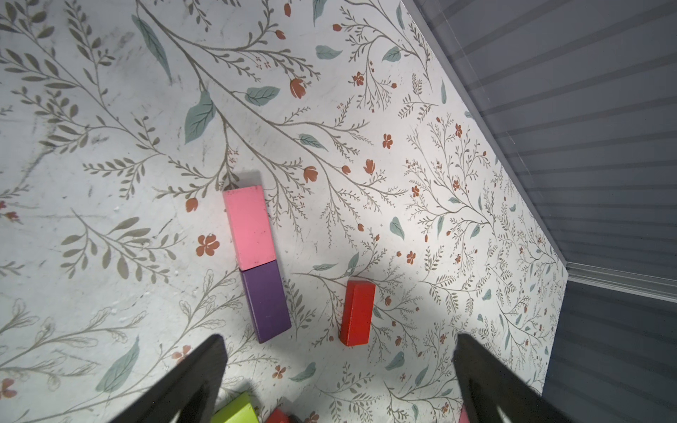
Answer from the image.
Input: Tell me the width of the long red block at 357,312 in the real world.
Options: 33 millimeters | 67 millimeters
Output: 33 millimeters
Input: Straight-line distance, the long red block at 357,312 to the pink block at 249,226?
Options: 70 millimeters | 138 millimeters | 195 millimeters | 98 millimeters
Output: 138 millimeters
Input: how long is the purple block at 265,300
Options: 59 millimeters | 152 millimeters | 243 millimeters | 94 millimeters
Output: 59 millimeters
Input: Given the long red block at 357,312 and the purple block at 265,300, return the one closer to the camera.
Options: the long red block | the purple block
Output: the purple block
